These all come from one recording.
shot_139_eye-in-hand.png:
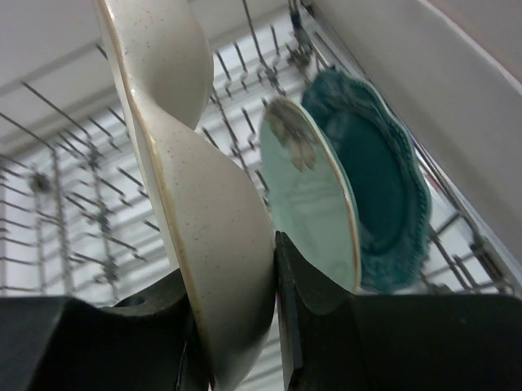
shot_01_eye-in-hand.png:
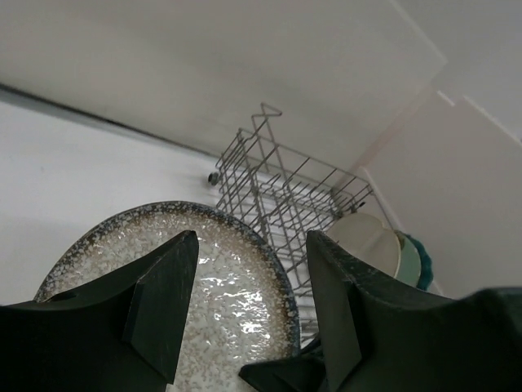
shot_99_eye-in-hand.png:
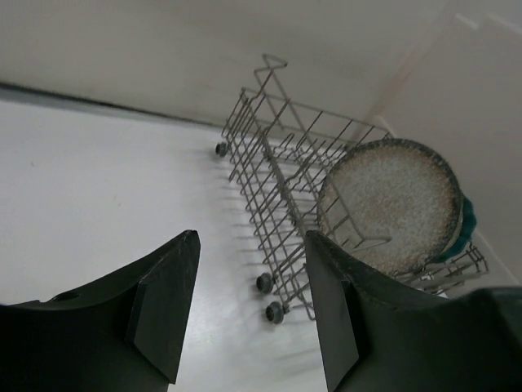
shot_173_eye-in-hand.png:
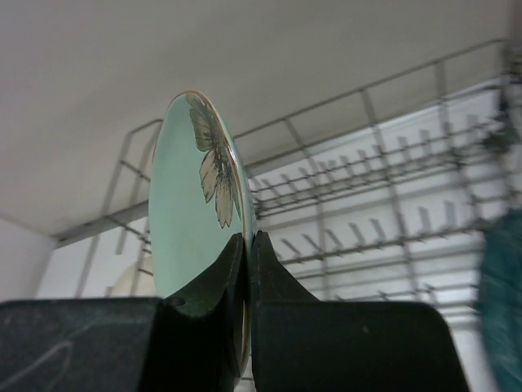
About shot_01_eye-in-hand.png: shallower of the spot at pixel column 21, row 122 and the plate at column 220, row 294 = The plate at column 220, row 294.
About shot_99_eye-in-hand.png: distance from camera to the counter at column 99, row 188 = 0.53 m.
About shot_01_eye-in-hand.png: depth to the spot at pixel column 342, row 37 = 0.77 m.
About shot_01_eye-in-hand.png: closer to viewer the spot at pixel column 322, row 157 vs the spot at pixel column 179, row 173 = The spot at pixel column 179, row 173.
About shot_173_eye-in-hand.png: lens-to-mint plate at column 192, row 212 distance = 0.23 m.
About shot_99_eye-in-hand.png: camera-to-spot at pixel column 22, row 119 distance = 0.55 m.
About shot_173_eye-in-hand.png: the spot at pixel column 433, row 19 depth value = 0.47 m.
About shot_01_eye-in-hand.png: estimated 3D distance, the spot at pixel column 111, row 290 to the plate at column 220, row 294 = 0.31 m.
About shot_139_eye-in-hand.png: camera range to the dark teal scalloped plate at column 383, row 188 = 0.25 m.
